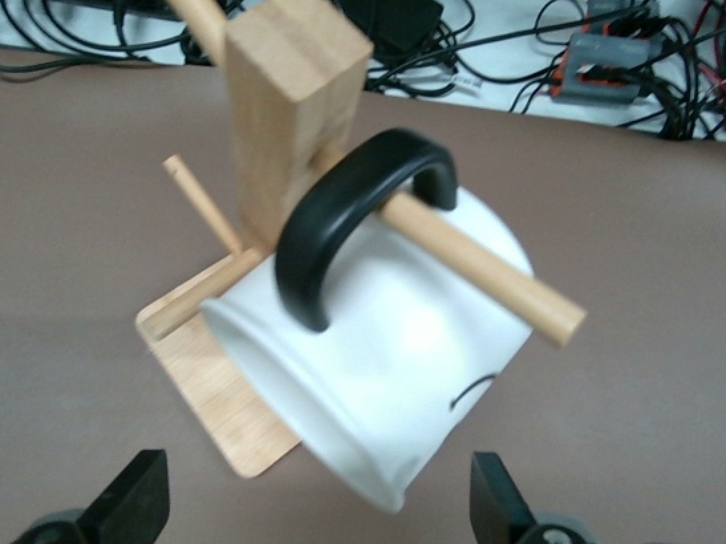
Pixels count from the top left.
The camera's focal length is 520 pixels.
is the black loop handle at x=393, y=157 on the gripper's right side yes
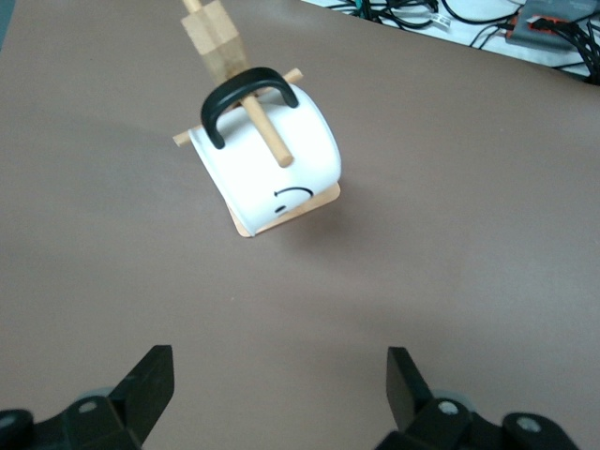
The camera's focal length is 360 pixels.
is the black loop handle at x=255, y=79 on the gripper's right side no
